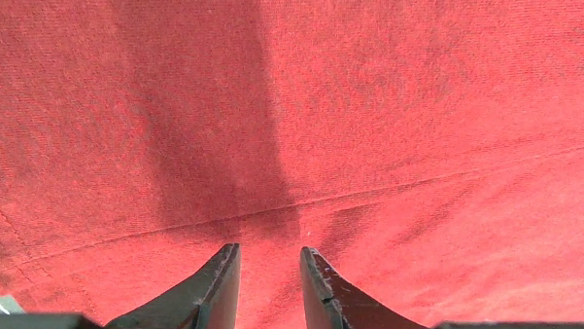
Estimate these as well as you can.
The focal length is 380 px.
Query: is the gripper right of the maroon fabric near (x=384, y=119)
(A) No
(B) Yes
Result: A
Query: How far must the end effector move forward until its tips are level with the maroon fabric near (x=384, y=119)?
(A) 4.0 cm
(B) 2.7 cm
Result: B
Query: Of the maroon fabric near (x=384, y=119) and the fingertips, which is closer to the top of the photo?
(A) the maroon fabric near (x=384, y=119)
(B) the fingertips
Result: A
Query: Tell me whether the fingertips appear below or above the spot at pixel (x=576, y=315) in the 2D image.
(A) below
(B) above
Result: B
